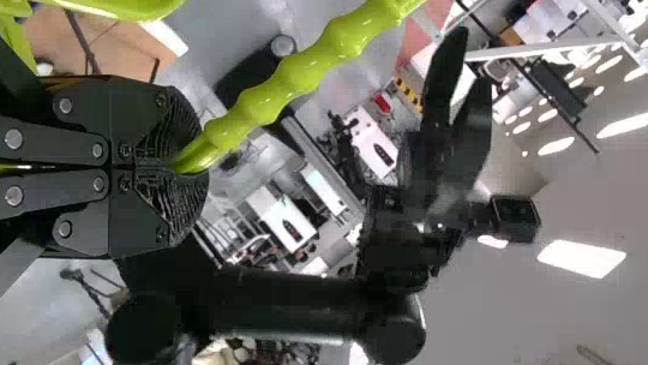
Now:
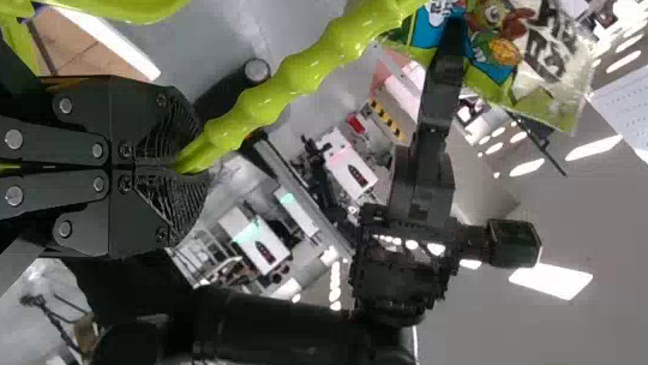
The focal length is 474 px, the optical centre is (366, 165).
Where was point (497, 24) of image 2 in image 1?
moved
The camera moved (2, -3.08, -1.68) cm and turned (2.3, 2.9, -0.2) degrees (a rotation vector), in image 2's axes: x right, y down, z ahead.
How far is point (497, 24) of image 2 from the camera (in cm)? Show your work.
In image 1: it moved, so can't triangulate
Estimated depth ≈ 31.9 cm
